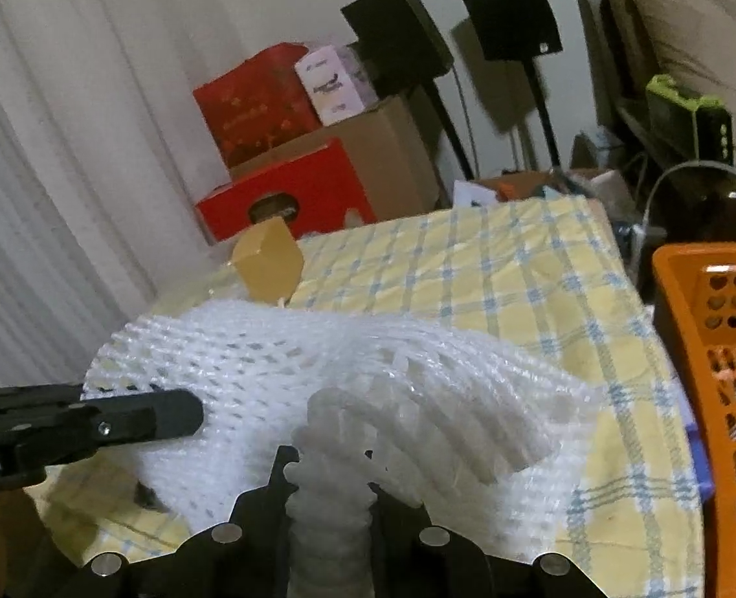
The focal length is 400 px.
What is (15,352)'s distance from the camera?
459mm

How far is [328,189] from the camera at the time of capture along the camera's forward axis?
0.71 m

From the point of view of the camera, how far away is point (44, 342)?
509 millimetres

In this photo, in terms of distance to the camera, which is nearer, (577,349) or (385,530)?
(385,530)

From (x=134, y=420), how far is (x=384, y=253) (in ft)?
0.88

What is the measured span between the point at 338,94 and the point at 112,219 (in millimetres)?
481

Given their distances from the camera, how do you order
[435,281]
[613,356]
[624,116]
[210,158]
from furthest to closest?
1. [210,158]
2. [624,116]
3. [435,281]
4. [613,356]

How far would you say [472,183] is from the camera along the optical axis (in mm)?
750

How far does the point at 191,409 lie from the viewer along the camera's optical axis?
0.447ft

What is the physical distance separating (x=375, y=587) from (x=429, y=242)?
30.3cm

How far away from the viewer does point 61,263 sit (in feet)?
1.62

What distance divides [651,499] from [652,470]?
13 millimetres

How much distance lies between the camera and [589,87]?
829mm

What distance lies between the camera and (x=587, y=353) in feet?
0.59

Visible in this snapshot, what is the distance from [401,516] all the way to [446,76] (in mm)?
1106

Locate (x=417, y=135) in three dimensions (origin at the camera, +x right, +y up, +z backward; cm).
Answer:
(12.1, 38.3, -87.3)

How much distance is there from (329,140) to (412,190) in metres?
0.19

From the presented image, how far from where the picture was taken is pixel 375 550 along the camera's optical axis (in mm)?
71

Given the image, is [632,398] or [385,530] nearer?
[385,530]

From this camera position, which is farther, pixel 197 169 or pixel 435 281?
pixel 197 169

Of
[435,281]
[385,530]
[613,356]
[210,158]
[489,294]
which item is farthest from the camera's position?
[210,158]

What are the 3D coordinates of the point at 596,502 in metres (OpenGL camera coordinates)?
(0.086, -0.070, -0.114)

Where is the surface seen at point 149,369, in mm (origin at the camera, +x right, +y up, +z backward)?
(-86, -26, -140)
